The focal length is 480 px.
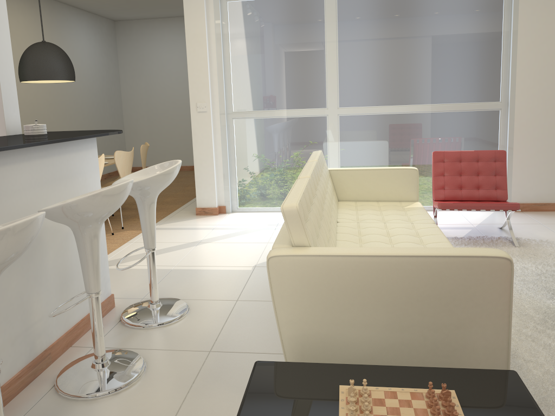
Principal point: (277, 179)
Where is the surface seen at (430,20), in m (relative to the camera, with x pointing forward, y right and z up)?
(5.46, 1.74, 1.82)

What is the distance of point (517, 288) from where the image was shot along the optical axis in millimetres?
3364

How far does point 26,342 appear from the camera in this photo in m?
2.43

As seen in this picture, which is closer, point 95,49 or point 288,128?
point 288,128

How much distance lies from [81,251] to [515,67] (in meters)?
4.98

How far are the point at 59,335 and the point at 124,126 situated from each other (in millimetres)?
8229

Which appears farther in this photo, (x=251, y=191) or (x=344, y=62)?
(x=251, y=191)

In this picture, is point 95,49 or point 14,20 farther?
point 95,49

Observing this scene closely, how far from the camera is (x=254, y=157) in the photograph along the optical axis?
5995mm

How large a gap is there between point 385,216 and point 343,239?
0.76 meters

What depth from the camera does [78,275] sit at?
2.91 metres

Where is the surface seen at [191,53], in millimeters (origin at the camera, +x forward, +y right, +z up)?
(5735, -1033, 1511)

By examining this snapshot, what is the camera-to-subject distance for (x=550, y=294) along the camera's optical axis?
3251 millimetres

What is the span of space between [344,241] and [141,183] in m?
1.34

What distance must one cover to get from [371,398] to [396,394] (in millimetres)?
83

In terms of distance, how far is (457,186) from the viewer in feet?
15.7

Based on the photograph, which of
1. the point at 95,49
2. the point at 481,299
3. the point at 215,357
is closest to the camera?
the point at 481,299

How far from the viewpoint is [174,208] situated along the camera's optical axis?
6551mm

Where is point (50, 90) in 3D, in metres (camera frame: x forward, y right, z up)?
(7.80, -3.69, 1.46)

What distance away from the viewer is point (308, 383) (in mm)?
1618

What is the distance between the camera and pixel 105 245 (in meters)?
3.25

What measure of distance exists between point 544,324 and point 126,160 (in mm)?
4456

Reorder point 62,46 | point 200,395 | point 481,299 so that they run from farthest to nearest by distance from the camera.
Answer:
point 62,46 > point 200,395 > point 481,299
